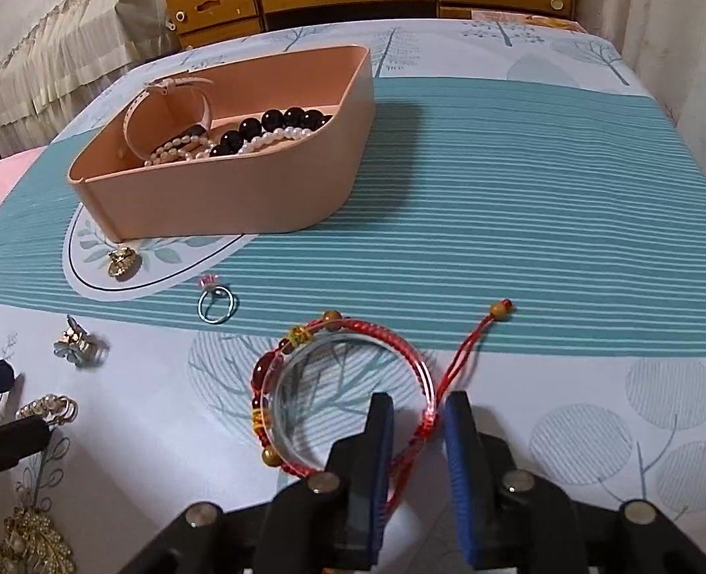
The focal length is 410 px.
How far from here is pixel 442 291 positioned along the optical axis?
156 mm

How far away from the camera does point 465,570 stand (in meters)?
0.095

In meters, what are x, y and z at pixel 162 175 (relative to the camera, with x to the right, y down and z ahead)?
(-0.092, -0.052, 0.171)

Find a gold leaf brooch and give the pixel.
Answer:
[27, 569]

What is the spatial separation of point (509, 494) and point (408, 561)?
0.181 ft

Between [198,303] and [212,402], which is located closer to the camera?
[212,402]

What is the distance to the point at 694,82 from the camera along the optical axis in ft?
0.796

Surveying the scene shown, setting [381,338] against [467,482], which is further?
[381,338]

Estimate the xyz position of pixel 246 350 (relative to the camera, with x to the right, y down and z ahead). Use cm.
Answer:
(-4.3, 2.5, 15.6)

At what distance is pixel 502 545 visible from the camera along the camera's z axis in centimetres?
5.7

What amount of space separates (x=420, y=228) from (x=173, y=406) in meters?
0.131

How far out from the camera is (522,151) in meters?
0.204

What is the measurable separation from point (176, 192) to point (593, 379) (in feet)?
0.645

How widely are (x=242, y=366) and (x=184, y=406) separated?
29 millimetres

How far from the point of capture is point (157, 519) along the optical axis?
0.118 m

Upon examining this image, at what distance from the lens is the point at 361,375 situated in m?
0.141

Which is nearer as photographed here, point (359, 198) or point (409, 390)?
point (409, 390)

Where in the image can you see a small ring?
(216, 304)

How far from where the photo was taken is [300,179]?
169mm
